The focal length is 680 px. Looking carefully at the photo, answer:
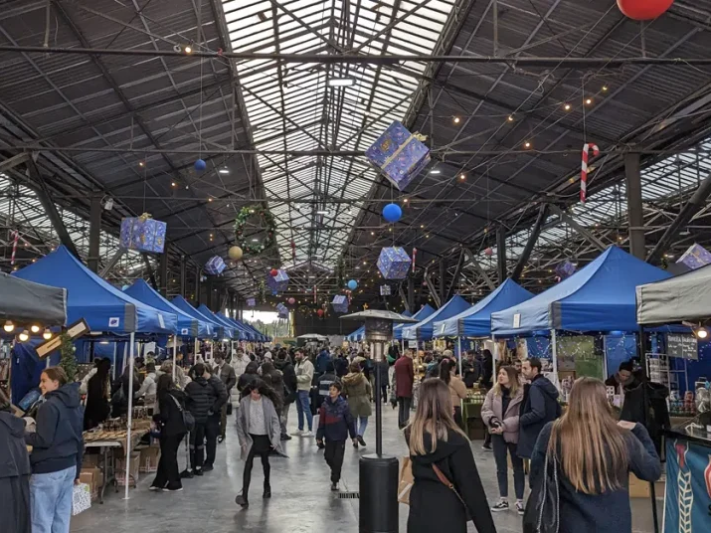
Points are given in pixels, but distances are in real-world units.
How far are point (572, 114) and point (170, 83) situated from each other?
23.4ft

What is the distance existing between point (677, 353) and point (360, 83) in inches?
301

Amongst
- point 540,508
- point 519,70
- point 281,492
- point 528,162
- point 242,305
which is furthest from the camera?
point 242,305

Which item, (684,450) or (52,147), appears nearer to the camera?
(684,450)

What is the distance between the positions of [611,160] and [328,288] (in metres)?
33.3

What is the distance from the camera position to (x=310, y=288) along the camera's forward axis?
42.4m

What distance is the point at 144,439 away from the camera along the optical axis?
378 inches

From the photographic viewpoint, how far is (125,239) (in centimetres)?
1308

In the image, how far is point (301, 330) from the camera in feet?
186

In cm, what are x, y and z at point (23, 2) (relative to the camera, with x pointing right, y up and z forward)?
(-399, 318, 795)

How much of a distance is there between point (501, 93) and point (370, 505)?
28.4ft

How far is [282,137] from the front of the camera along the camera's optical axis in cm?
1722

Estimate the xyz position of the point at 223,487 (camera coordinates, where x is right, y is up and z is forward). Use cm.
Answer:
(-164, -274, 832)

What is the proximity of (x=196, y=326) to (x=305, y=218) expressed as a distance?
53.0ft

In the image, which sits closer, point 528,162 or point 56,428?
point 56,428

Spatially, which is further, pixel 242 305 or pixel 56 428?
pixel 242 305

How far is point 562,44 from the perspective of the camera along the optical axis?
9322mm

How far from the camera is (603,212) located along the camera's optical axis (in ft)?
69.1

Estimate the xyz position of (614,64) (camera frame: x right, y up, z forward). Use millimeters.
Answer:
(2967, 2329, 7994)

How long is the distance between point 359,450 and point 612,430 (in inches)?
339

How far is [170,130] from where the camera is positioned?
43.8 ft

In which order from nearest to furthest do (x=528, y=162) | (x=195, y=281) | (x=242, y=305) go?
1. (x=528, y=162)
2. (x=195, y=281)
3. (x=242, y=305)

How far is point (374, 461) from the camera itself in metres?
5.61
